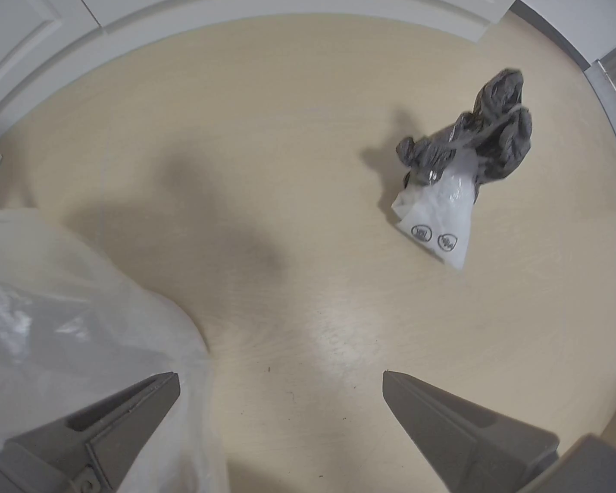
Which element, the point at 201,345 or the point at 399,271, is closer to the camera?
the point at 201,345

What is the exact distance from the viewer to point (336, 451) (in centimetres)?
22.8

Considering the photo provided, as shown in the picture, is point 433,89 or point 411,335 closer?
point 411,335

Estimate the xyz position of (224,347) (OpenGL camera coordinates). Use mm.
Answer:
(-95, -118, -233)

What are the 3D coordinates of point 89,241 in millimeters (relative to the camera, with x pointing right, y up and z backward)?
(-306, 14, -225)

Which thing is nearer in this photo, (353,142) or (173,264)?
(173,264)

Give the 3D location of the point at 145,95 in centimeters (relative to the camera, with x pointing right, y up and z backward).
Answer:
(-24.9, 25.2, -26.4)

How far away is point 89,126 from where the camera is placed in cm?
24.6

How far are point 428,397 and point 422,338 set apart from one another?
9.23 inches

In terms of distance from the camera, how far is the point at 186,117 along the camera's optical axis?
0.873ft

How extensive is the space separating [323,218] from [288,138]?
0.377ft

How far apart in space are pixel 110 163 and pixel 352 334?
0.412 meters

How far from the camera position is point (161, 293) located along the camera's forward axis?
0.233 meters

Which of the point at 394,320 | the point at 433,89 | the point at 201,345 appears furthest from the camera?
the point at 433,89

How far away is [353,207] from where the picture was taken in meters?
0.273

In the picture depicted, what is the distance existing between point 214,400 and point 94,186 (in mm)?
350

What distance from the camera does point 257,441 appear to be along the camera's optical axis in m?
0.218

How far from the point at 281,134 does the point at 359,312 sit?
0.243 metres

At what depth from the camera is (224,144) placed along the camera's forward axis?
0.873ft

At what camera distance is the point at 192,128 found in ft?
0.868

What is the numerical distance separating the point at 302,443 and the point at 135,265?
0.318m

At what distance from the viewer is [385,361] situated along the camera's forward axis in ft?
0.827

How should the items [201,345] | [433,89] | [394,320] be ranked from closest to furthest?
[201,345] → [394,320] → [433,89]
